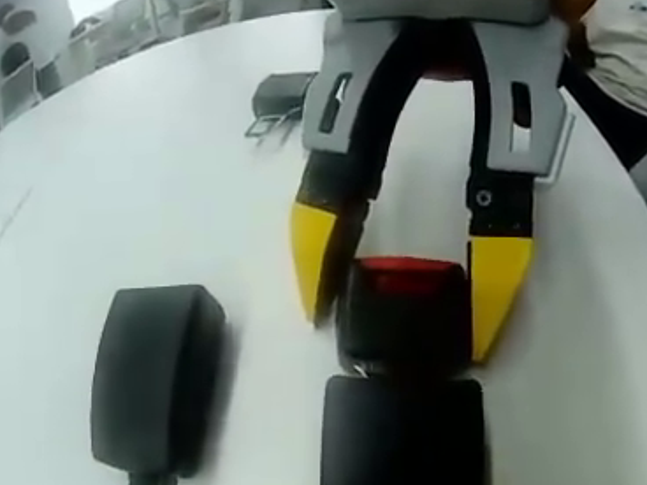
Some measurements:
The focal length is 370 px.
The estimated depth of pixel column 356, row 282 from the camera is 14.2 centimetres.
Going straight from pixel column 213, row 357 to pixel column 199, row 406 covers 2.2 centimetres.
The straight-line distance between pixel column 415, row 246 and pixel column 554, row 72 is 10.8 centimetres.
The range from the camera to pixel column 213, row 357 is 14.8 centimetres.
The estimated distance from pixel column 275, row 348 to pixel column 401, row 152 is 15.3 centimetres.
